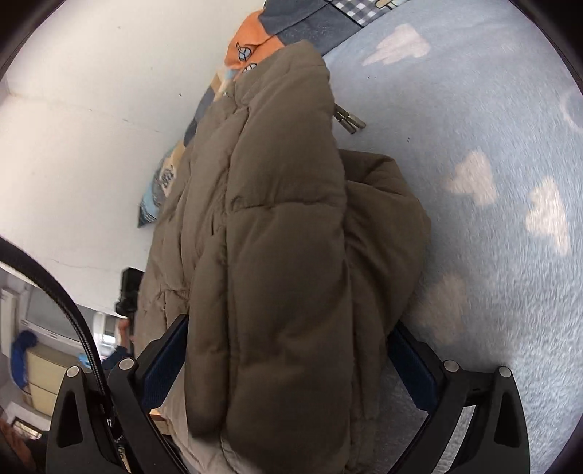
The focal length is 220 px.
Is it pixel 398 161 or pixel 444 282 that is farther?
pixel 398 161

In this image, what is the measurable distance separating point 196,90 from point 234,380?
1155 mm

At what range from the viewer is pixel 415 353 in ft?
0.23

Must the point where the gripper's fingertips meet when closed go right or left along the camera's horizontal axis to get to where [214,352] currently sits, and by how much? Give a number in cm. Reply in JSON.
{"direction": "left", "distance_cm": 2.7}

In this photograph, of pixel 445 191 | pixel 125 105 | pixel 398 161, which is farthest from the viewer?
pixel 125 105

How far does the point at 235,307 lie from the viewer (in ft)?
0.23

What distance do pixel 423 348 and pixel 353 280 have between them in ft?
0.14

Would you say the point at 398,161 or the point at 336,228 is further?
the point at 398,161

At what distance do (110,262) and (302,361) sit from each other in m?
1.19

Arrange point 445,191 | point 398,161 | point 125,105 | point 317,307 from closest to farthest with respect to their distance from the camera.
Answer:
point 317,307
point 445,191
point 398,161
point 125,105

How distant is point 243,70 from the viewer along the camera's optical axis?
1.069 ft

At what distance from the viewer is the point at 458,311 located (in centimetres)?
7.2

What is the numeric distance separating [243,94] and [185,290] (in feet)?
0.41

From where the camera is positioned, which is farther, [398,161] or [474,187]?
[398,161]

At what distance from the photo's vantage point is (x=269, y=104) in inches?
3.06

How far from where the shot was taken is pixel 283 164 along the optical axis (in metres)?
0.07

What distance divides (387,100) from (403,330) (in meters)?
0.17

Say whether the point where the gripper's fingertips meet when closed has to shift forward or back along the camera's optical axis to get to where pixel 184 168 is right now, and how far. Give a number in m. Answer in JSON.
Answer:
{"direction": "forward", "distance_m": 0.054}

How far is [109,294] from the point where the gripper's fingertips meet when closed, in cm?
114.2

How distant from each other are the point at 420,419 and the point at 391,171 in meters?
0.12

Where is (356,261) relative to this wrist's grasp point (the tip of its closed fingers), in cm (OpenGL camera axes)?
(2.4, 3.3, 5.0)

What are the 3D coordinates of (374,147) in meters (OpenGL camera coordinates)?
(0.062, 0.074, -0.140)

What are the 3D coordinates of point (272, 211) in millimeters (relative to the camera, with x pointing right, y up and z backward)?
(-5, 12, -69)

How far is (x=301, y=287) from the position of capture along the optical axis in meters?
0.06

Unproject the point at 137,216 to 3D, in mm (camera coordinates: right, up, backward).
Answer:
(-780, 183, -974)

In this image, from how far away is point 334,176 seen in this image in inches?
2.73

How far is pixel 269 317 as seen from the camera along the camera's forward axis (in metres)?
0.06
